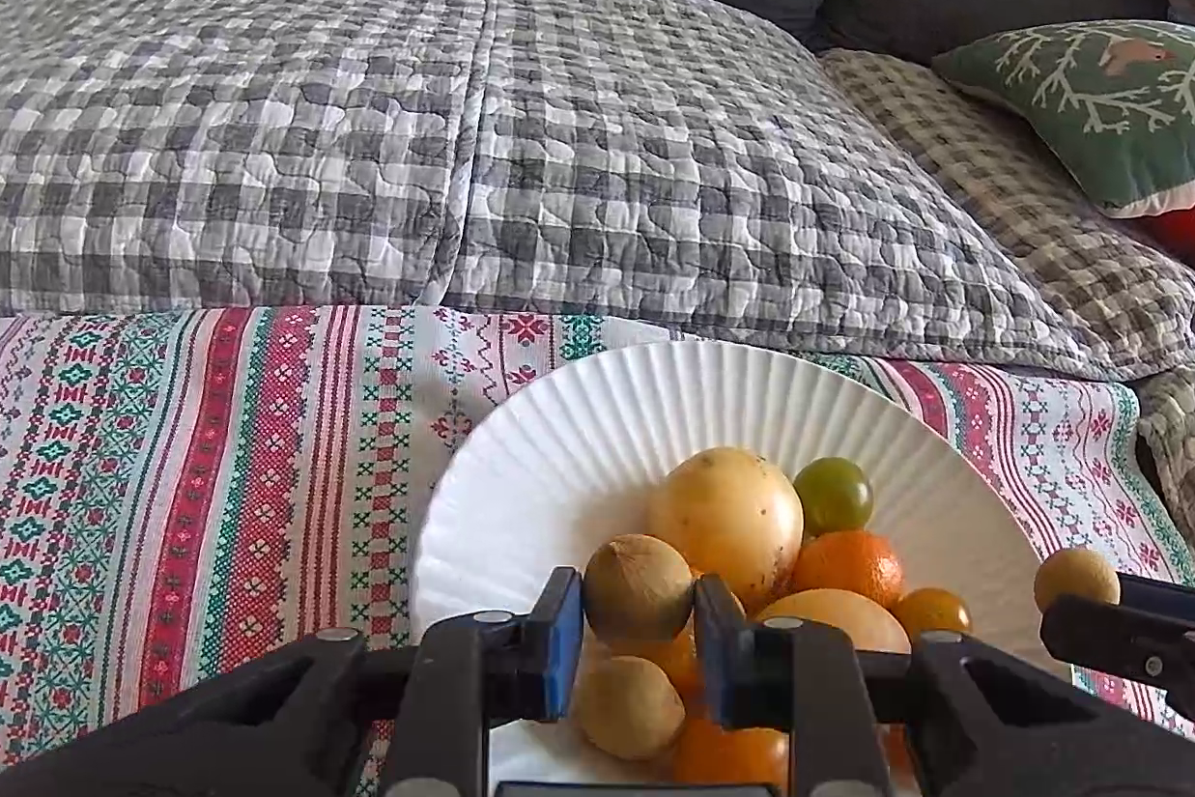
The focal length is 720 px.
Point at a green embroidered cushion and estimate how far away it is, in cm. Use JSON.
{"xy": [1159, 116], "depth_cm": 40.5}
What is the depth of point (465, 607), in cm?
18.1
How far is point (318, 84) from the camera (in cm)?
29.8
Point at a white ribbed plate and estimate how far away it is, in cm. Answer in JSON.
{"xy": [558, 474], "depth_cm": 22.7}
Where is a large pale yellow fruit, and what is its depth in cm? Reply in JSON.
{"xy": [725, 509], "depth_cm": 21.3}
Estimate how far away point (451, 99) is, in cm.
31.4
